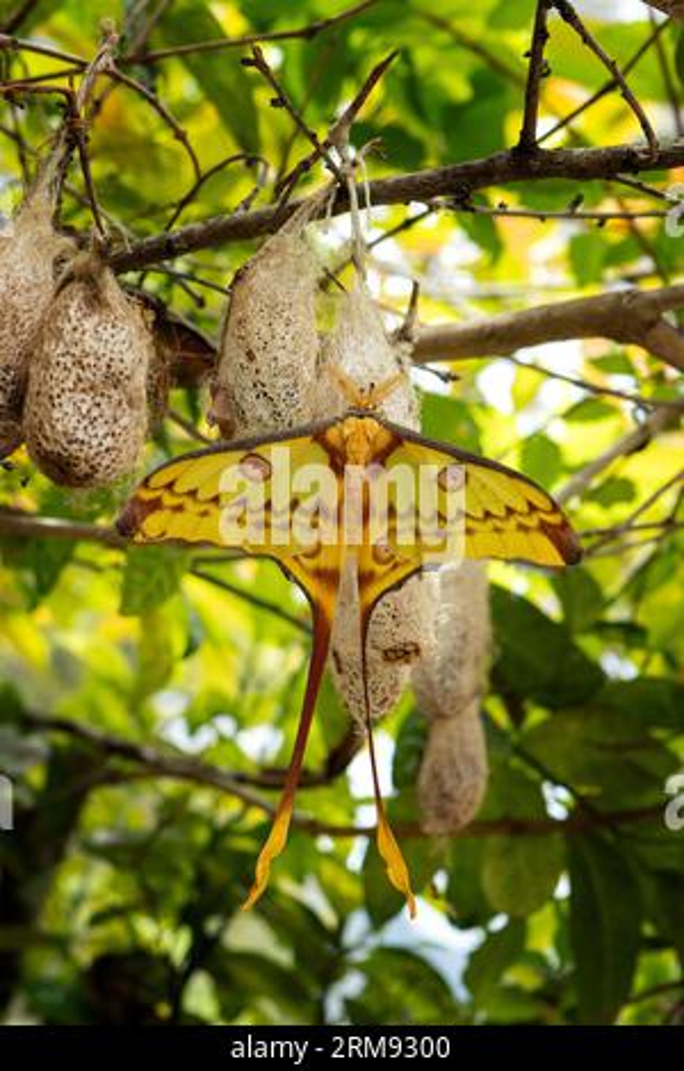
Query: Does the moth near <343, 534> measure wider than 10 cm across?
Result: Yes.
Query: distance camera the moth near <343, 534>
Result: 30.2 in.
